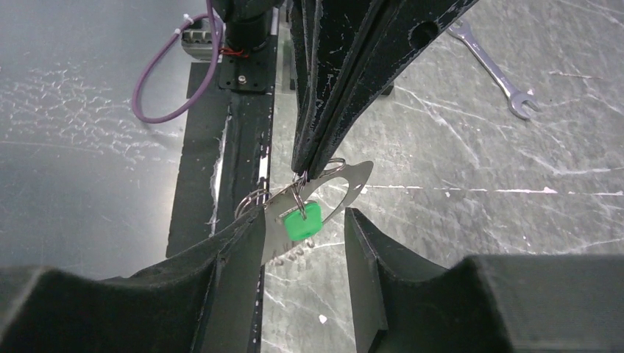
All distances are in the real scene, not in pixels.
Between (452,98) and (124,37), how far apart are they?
527 millimetres

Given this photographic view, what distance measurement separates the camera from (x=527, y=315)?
1.20 inches

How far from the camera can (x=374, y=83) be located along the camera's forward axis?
4.41 inches

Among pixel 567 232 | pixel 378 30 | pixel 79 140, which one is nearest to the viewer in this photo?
pixel 378 30

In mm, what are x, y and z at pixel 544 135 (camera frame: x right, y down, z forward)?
(368, -64, 513)

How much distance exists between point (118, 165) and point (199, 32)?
23.9 centimetres

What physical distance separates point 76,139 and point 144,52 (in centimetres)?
16.3

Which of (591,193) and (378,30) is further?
(591,193)

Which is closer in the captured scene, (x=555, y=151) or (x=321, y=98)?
(x=321, y=98)

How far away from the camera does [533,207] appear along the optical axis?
1.527ft

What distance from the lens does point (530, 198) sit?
0.470m

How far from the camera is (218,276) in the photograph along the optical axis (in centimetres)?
8.0

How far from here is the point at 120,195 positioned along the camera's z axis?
0.406 m

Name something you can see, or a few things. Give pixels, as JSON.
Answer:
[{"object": "keyring", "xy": [348, 179]}]

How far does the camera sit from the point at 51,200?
395 millimetres

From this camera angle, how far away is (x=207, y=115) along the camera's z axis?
458mm

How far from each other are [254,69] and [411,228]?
1.078 ft

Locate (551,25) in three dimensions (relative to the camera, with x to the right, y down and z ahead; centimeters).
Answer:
(44.9, -28.8, 60.6)
